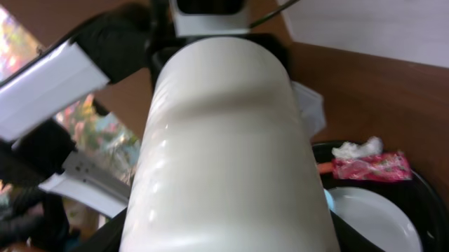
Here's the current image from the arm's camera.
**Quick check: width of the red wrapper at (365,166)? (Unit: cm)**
4.8 cm

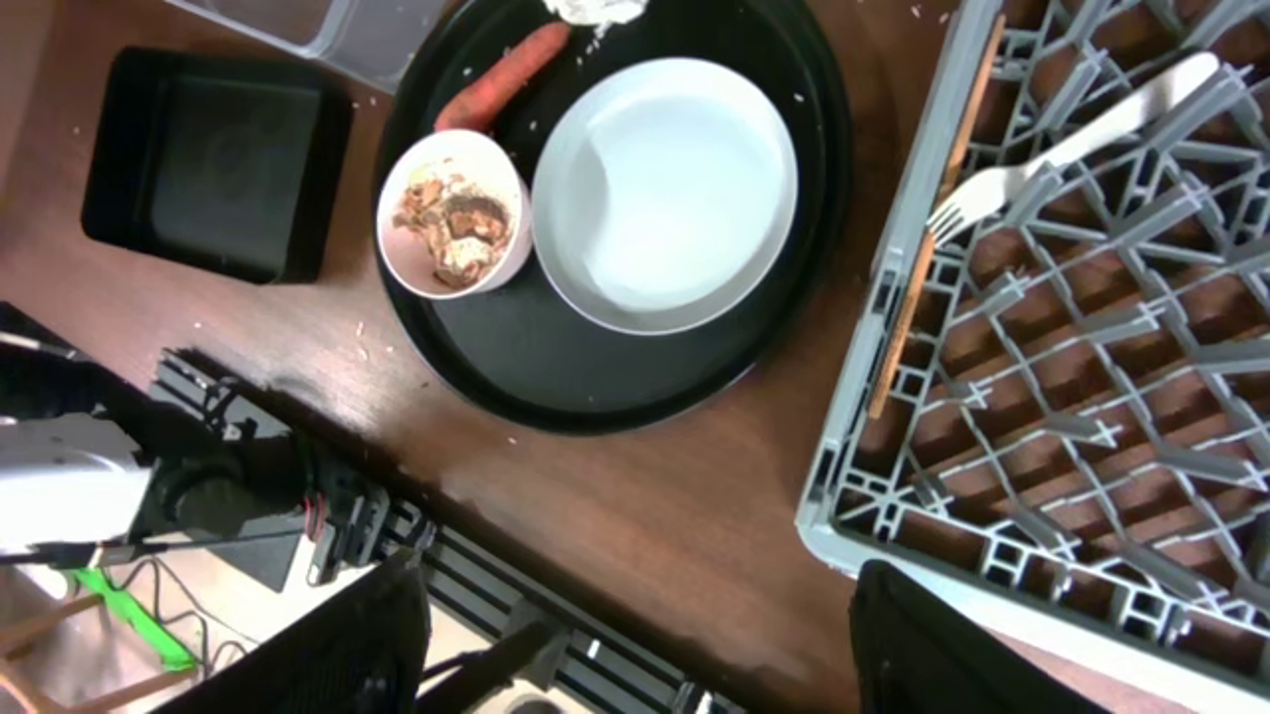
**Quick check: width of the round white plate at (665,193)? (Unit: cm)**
18.4 cm

